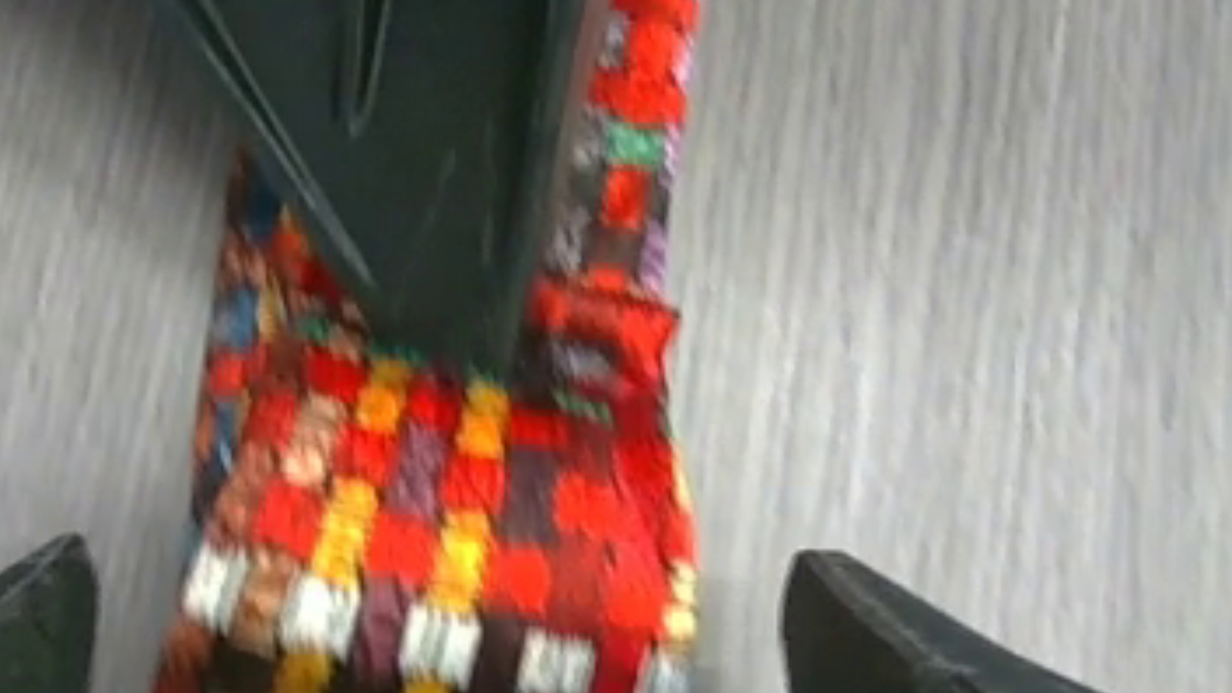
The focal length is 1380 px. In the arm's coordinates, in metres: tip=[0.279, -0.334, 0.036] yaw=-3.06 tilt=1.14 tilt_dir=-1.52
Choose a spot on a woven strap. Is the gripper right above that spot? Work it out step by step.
Woven strap: at (432, 561)
Where the gripper would land: (455, 578)
Gap right in the picture ≈ -0.003 m
Gap up in the picture ≈ -0.002 m
Picture right, in the arm's axes = (cos(yaw), sin(yaw)) = (cos(-3.06), sin(-3.06)) = (-0.997, -0.082)
Picture up, in the arm's axes = (-sin(yaw), cos(yaw)) = (0.082, -0.997)
Move = gap right × picture right + gap up × picture up = -0.003 × (-0.997, -0.082) + (-0.002) × (0.082, -0.997) = (0.003, 0.002) m
Target = tip + move = (0.279, -0.334) + (0.003, 0.002) = (0.282, -0.332) m
Distance to move = √(0.003² + 0.002²) = 0.004 m
Lined up (within 0.02 m)? 0.004 < 0.02, so yes
